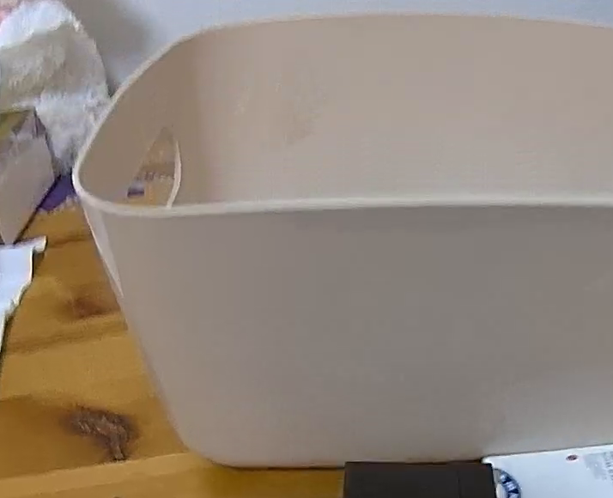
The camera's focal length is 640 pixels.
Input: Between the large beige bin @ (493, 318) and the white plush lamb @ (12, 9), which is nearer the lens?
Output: large beige bin
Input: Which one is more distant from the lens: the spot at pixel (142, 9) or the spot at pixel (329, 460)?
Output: spot at pixel (142, 9)
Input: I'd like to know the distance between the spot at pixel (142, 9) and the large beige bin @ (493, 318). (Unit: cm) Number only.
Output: 49.1
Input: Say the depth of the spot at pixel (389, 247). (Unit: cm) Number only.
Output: 15.5
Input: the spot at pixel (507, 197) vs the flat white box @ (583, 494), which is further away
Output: spot at pixel (507, 197)
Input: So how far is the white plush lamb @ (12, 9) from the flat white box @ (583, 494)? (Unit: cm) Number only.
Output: 47.5
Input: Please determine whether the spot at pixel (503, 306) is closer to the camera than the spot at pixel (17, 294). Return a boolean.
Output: true
